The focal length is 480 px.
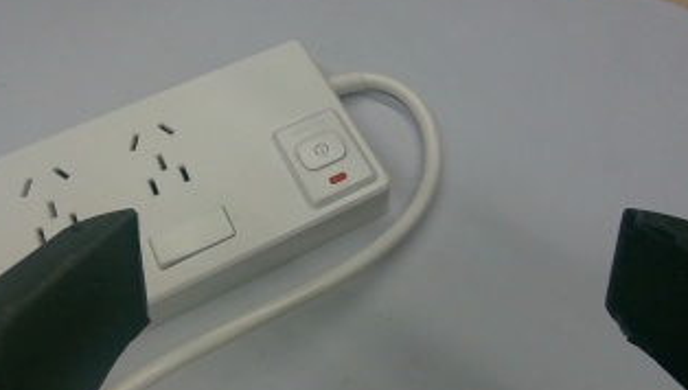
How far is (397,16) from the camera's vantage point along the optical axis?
25.3cm

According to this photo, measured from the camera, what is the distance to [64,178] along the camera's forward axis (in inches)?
7.22

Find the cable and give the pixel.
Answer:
(432,174)

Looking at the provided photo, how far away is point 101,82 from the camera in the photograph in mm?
236

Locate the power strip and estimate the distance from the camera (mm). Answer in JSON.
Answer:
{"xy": [139, 196], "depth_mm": 179}

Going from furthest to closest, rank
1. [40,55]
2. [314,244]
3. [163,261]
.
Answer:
[40,55] > [314,244] > [163,261]

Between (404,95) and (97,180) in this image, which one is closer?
(97,180)

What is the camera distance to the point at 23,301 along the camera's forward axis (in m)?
0.060

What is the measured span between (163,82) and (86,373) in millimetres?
191

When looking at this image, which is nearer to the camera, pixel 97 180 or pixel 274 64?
pixel 97 180

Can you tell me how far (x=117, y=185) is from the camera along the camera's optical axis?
0.182m

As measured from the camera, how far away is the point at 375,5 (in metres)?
0.257

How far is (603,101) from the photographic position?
0.226m

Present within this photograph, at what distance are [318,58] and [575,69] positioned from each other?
12.6cm

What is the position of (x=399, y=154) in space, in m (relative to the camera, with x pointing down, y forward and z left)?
(-0.018, 0.214, -0.025)

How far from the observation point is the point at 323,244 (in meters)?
0.192

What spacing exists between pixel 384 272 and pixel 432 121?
2.84 inches

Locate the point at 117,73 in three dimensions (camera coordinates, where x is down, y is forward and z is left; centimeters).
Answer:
(-6.2, 23.8, 11.6)

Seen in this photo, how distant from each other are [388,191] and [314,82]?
5.9 cm
